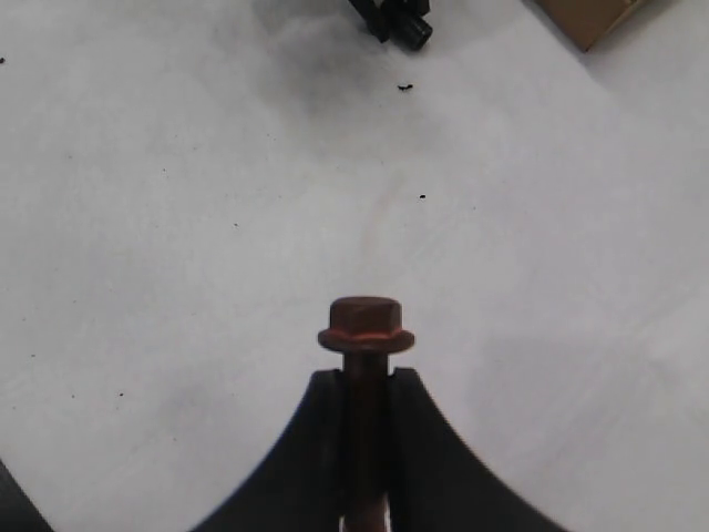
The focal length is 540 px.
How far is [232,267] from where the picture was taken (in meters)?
0.305

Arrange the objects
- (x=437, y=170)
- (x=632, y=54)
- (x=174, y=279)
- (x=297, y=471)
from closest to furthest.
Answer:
(x=297, y=471) → (x=174, y=279) → (x=437, y=170) → (x=632, y=54)

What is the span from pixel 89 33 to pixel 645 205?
358mm

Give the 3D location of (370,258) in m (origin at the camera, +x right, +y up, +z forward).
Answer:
(0.004, -0.010, 0.318)

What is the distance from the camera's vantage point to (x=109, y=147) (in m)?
0.309

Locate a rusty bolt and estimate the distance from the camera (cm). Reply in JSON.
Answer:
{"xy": [367, 328], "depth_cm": 10.2}

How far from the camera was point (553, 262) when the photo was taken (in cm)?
33.5

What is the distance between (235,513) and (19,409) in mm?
262

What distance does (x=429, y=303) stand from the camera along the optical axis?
1.040 ft

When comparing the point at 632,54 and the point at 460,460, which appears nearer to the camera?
the point at 460,460

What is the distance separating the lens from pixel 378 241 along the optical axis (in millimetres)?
321

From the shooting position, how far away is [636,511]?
0.309m

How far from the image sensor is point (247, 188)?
316mm

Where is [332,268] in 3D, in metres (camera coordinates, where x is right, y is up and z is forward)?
(-0.018, -0.015, 0.313)

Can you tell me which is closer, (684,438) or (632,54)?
(684,438)

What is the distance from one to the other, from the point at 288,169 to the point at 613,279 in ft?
0.690

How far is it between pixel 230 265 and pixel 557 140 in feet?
0.725

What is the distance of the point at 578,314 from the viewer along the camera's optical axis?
0.330 meters
